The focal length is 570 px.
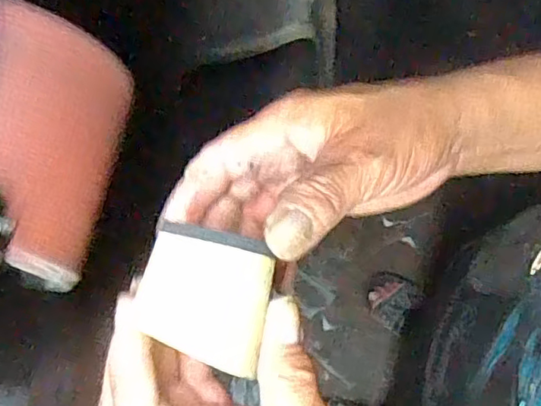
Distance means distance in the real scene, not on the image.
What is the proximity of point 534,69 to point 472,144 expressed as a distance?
5.1cm

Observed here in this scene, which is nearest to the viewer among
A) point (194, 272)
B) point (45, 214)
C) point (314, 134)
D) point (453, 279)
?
point (45, 214)

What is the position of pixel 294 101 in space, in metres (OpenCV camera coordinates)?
(0.011, -0.048, 0.270)

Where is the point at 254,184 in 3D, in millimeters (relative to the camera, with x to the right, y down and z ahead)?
(-8, -10, 294)

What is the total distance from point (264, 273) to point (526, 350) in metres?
0.146

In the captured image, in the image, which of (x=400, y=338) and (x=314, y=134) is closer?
(x=314, y=134)

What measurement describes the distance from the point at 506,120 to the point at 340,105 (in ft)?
0.280

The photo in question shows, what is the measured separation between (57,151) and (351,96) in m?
0.131

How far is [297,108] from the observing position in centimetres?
26.8

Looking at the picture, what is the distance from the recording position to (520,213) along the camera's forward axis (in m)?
0.348

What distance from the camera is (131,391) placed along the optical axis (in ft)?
0.727

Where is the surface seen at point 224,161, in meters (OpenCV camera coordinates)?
(-0.022, -0.020, 0.274)

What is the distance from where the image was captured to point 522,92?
0.277 m

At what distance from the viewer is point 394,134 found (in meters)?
0.248

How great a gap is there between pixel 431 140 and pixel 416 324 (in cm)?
14.6

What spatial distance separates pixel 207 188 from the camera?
0.275 m

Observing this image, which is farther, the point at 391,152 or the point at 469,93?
the point at 469,93

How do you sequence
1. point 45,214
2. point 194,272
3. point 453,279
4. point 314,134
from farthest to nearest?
point 453,279 → point 314,134 → point 194,272 → point 45,214

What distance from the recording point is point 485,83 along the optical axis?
276mm

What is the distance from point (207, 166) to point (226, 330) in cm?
8.4

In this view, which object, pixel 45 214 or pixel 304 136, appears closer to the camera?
pixel 45 214

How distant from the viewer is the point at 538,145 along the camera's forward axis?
29.6 centimetres

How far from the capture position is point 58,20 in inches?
8.18
